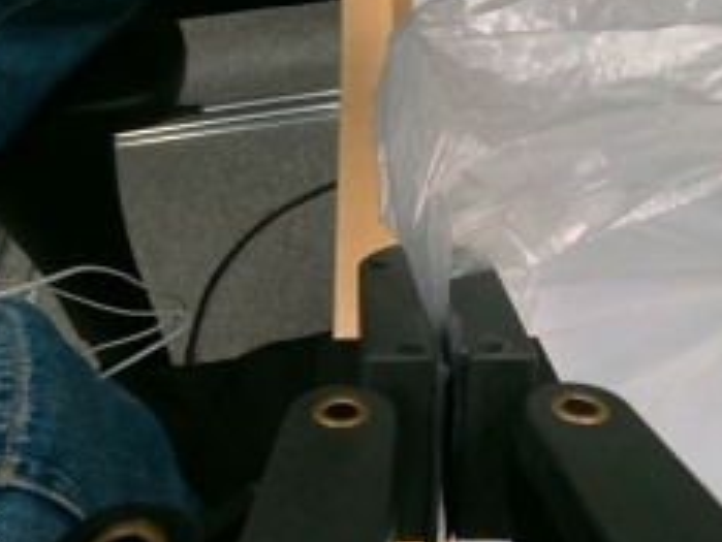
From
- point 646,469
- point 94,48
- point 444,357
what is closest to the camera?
point 646,469

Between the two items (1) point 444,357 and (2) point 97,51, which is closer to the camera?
(1) point 444,357

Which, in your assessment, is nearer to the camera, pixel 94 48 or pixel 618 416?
pixel 618 416

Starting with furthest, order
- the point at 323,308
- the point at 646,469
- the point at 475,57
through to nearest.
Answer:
the point at 323,308 > the point at 475,57 > the point at 646,469

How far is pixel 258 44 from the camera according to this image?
1.463 metres

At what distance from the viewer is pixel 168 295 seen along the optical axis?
111.7 cm

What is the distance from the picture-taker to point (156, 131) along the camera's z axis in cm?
133.3

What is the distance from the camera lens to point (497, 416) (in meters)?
0.084

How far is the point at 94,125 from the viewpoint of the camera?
32.3 centimetres

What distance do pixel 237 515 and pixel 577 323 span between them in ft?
0.568

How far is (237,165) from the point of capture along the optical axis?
1258mm

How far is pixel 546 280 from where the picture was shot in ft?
0.718

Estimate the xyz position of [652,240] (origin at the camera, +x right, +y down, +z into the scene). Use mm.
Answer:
(94, -10, 216)

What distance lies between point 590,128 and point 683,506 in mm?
158

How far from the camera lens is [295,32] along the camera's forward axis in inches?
57.82

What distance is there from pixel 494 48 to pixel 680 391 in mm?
118

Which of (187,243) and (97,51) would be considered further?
(187,243)

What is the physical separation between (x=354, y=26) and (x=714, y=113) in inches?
8.59

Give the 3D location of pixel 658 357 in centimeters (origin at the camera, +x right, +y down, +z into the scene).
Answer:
(9.3, 2.7, 21.1)

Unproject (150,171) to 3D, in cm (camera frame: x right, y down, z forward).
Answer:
(-40.1, -19.0, 128.2)

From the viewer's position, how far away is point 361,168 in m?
0.306

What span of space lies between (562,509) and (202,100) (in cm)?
141.4

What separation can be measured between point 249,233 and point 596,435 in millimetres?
1113
